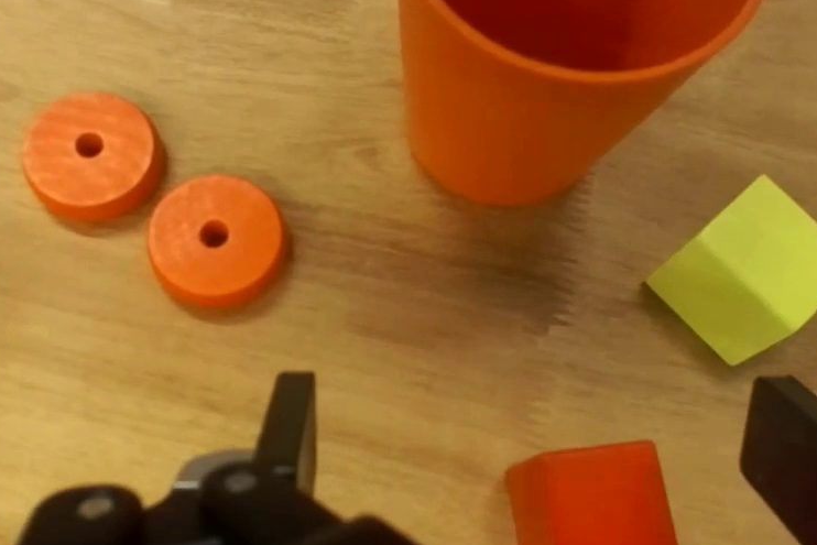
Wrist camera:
The orange disk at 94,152, when compared with the orange cup in the photo, sits on the left.
The position of the yellow-green block at 759,270, relative to the orange cup at 574,6 in the camera's left/right, up/down and forward/back directions, is 4.2 cm right, 7.5 cm down and 2.2 cm back.
The orange disk is the target; the vertical direction the orange cup needs to travel in the image is down.
